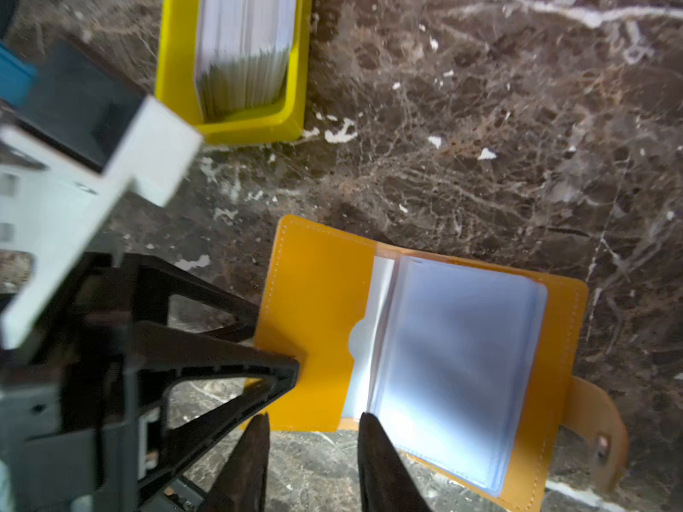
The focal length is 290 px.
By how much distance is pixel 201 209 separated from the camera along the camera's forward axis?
0.207 metres

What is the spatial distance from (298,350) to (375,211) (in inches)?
3.54

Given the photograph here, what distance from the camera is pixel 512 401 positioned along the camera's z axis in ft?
0.459

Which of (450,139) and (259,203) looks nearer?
(450,139)

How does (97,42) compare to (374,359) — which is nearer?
(374,359)

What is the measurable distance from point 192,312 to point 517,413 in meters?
0.204

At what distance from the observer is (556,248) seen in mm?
161

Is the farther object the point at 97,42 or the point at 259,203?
the point at 97,42

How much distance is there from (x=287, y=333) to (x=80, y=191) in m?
0.100

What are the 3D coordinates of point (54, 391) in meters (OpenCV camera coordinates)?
(-0.080, 0.035, 0.070)

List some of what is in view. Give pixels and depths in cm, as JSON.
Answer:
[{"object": "holder", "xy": [316, 310], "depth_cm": 14.7}]

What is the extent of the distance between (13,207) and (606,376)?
259 millimetres

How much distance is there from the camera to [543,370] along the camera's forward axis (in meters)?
0.139

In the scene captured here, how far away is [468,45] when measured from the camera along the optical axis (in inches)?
6.98

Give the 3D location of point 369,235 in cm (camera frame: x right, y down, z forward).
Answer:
(1.6, -1.1, 18.1)

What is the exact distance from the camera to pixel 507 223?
166 mm

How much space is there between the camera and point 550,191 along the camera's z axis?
163 millimetres

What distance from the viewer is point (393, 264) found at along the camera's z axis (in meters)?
0.168
